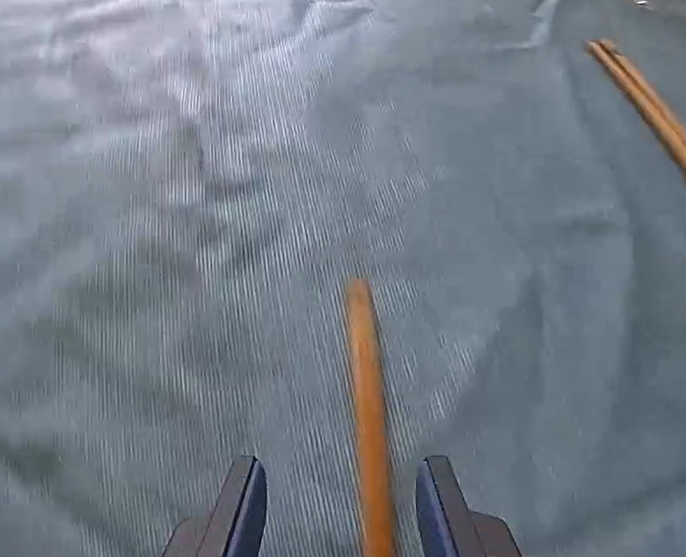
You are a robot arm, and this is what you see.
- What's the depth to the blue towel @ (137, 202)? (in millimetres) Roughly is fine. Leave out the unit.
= 181
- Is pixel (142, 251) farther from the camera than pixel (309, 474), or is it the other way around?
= pixel (142, 251)
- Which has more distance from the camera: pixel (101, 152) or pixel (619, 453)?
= pixel (101, 152)
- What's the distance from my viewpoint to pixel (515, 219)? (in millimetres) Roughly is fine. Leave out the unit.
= 188
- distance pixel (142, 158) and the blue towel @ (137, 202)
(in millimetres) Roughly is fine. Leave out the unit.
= 22
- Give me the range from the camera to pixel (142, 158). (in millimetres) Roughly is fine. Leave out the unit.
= 192
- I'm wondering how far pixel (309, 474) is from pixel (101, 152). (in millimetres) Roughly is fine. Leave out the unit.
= 145
